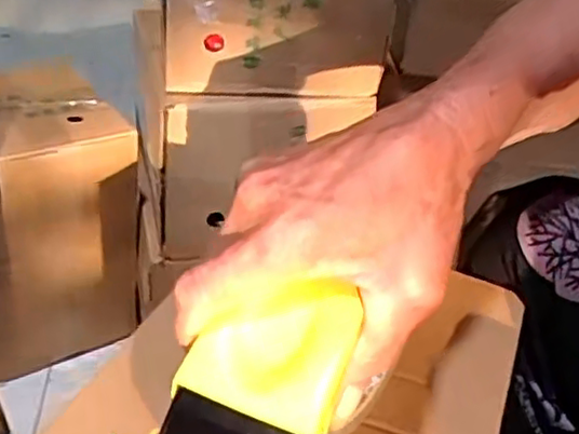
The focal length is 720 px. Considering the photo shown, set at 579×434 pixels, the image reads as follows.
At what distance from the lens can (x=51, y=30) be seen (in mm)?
2387

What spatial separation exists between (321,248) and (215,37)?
0.487 meters

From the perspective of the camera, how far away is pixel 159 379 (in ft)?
1.121

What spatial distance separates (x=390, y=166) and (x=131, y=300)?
704mm

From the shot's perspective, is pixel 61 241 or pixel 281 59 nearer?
pixel 281 59

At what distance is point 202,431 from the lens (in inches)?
10.29

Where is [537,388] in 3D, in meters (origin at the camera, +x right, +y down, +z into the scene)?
(0.154, 0.106, 0.453)

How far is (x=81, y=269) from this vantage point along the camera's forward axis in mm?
858

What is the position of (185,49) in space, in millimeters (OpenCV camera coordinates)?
(-103, -165, 700)

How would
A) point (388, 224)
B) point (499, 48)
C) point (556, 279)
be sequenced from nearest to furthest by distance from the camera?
1. point (388, 224)
2. point (499, 48)
3. point (556, 279)

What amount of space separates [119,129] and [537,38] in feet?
1.803

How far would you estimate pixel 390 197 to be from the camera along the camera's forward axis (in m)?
0.270

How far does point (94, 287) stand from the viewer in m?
0.884

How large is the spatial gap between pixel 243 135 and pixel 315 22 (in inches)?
5.27

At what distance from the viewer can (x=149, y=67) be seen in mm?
825

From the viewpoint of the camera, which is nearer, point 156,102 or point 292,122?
point 292,122

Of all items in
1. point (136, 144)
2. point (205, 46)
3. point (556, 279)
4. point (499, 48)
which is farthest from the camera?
point (136, 144)

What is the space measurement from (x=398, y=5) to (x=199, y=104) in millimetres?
228

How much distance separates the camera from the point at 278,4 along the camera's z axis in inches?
27.19

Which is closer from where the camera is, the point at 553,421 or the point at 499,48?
the point at 499,48

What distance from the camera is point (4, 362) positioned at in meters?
0.859

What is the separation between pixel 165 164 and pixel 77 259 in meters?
0.211

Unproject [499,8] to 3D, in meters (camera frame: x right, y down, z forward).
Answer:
(0.240, -0.239, 0.823)
